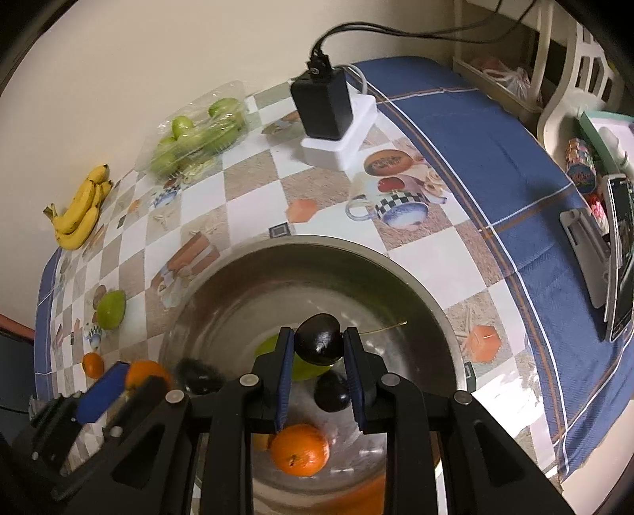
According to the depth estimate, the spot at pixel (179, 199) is 278 mm from the camera.
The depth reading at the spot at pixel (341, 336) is 122 mm.
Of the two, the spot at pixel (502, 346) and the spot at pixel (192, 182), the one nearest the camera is the spot at pixel (502, 346).
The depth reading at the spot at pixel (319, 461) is 123 mm.
